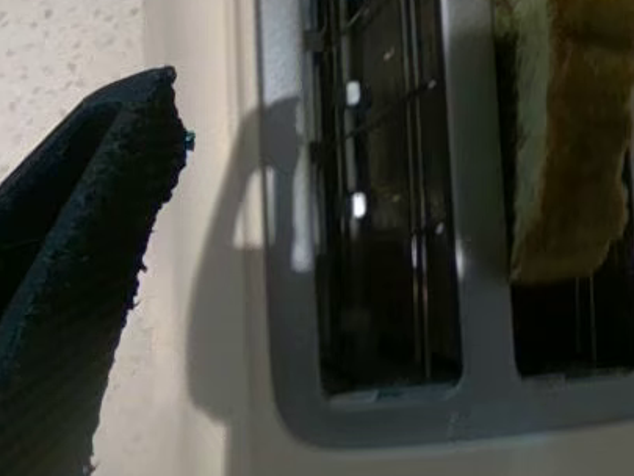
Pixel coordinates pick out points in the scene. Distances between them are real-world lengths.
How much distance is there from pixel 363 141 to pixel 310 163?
1.7cm

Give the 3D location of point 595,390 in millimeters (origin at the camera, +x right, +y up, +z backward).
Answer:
(62, -34, -217)

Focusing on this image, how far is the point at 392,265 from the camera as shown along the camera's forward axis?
218 mm

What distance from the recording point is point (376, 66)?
0.22 metres

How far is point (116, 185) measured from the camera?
11.0cm

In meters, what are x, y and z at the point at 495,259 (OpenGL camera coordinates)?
(0.039, -0.005, -0.215)

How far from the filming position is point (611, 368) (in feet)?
0.73

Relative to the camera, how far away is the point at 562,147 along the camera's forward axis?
0.17 meters

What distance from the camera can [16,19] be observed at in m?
0.36

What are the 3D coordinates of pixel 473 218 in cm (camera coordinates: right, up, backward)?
(3.4, 0.4, -21.4)

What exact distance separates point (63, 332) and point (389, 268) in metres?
0.13

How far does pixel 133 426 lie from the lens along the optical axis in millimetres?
364

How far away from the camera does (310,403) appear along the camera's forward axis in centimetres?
20.8

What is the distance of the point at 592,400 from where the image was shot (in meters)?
0.22

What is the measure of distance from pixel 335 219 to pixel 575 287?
0.187ft
